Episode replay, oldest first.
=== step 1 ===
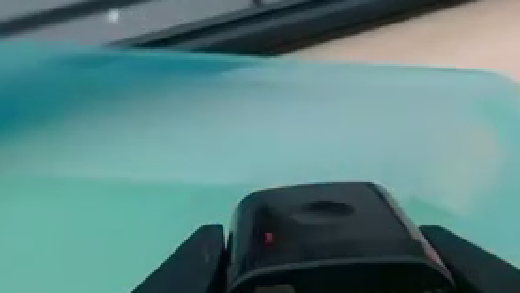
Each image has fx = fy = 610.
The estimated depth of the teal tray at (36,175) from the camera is 263mm.
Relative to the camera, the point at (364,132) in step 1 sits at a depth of 246mm.
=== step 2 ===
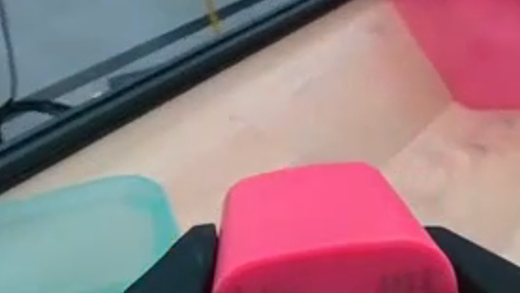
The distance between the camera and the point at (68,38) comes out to 2121mm.
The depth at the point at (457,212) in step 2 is 390mm.
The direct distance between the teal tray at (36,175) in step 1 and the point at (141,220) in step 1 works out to 52mm.
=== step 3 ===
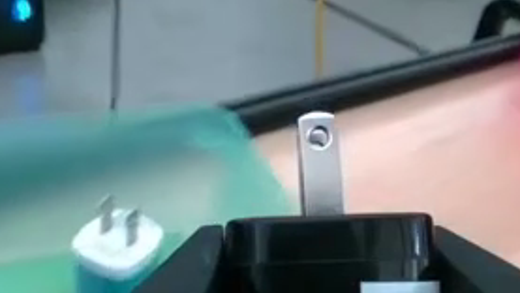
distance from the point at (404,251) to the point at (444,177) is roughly 314mm
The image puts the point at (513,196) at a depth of 380mm.
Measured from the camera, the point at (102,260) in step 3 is 240mm away.
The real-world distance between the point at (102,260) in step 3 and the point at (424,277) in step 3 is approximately 173mm.
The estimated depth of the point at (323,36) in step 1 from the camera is 328mm.
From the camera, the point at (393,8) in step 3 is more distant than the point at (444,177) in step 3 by 2993mm.
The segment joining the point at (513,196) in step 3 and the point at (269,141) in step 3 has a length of 158mm.
